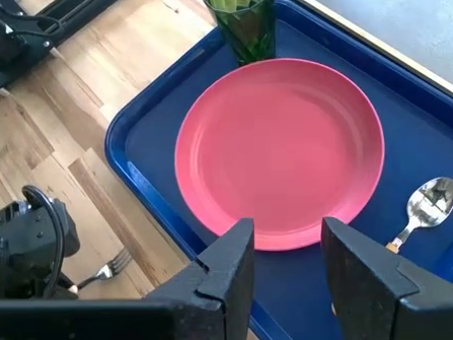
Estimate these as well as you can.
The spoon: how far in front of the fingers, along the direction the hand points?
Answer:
Approx. 234 millimeters.
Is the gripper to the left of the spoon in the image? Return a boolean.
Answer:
True
